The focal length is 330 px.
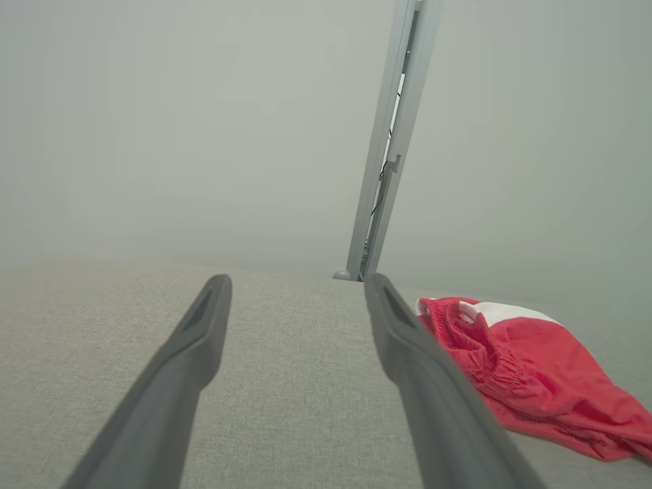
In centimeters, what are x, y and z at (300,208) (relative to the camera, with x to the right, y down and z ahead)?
(-5.2, -7.1, 67.0)

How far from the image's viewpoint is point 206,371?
2.96 inches

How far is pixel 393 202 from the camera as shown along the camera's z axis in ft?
2.23

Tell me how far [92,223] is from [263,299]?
1.729 feet

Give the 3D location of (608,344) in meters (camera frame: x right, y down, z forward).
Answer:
(0.321, 0.114, 0.385)

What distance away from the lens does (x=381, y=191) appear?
67.4 centimetres

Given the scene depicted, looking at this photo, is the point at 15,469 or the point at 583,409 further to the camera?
the point at 583,409

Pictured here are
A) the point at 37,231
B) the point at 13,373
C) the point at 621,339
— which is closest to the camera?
the point at 13,373

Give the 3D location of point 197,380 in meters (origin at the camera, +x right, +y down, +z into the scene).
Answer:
(-0.029, 0.030, 0.071)

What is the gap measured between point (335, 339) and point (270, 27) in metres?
0.52

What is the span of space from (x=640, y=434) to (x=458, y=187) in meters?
0.50

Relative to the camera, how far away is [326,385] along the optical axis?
0.26 m

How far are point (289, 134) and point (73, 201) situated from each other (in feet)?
1.53

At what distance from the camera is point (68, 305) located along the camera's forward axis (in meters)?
0.31

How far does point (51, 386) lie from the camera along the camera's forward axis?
221 mm

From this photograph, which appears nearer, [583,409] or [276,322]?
[583,409]

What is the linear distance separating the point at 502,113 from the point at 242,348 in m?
0.61

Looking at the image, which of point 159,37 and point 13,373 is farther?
point 159,37

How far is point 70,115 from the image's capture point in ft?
1.91

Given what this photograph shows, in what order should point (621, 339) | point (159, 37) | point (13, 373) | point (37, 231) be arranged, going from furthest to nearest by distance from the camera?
point (37, 231) → point (159, 37) → point (621, 339) → point (13, 373)

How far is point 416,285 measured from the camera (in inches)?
29.52

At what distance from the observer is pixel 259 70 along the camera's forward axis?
1.890 feet

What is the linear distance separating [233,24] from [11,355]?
1.827ft
